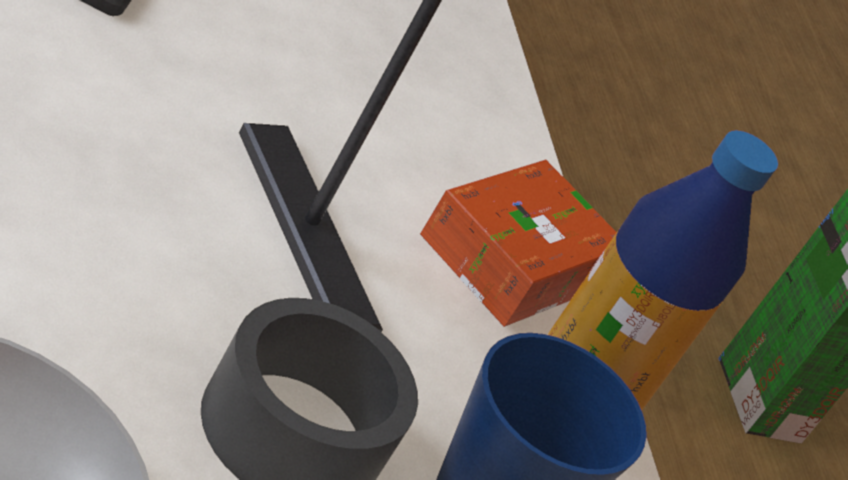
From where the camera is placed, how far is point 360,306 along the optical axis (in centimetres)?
110.0

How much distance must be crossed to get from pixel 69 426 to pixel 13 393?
0.100 feet

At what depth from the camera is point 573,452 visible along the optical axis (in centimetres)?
104.6

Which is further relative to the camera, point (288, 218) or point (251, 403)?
point (288, 218)

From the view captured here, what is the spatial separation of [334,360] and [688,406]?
1606 millimetres

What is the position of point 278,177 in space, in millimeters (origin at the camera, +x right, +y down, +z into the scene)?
(-83, -36, 1149)

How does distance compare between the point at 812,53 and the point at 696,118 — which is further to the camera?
the point at 812,53

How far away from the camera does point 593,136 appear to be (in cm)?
295.3

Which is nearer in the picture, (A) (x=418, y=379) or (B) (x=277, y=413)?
(B) (x=277, y=413)

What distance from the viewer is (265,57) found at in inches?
49.14

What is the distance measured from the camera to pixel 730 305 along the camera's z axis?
2795mm

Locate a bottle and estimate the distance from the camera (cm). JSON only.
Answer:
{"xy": [669, 267], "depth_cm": 101.9}

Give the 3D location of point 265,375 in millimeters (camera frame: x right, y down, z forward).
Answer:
(-82, 70, 1047)

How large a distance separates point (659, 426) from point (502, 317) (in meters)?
1.418

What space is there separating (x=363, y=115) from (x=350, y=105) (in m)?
0.168

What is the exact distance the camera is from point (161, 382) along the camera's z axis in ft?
3.319

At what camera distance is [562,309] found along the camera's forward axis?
3.920 ft

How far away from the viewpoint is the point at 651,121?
305.2 cm
